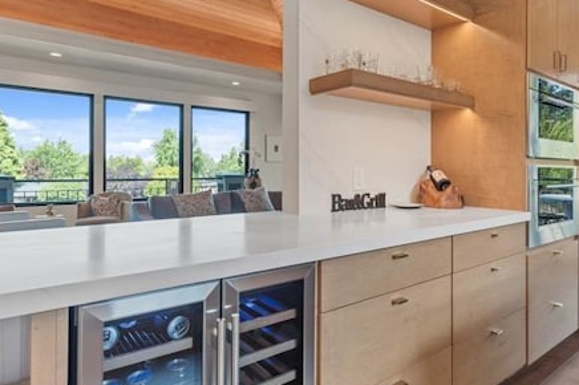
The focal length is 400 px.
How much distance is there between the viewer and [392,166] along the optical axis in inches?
92.9

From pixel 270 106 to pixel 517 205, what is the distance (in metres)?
6.40

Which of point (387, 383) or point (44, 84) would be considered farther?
point (44, 84)

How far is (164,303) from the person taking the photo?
102 cm

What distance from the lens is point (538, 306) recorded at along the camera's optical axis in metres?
2.14

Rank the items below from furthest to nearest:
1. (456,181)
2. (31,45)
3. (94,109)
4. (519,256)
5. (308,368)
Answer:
1. (94,109)
2. (31,45)
3. (456,181)
4. (519,256)
5. (308,368)

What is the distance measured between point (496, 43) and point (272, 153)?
6094 millimetres

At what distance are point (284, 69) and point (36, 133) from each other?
5.31 m

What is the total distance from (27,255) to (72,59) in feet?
17.6

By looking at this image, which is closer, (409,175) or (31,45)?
(409,175)

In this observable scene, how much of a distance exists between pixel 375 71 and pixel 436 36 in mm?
807

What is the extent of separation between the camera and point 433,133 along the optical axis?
2.54 m

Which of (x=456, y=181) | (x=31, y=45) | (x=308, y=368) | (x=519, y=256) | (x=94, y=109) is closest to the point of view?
(x=308, y=368)

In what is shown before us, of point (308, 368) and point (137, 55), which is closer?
point (308, 368)

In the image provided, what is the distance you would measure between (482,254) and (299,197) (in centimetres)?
90

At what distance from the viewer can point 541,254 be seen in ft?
7.04

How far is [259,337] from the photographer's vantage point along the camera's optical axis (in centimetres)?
132

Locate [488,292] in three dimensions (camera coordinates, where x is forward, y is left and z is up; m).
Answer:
(1.82, -0.93, -0.46)

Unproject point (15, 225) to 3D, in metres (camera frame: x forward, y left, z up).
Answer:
(2.77, 1.73, -0.19)

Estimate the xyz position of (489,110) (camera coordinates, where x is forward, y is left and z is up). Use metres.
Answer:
(2.19, -1.16, 0.47)

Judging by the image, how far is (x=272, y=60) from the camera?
6.72 m

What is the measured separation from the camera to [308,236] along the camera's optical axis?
1375 mm

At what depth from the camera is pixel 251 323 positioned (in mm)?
1183
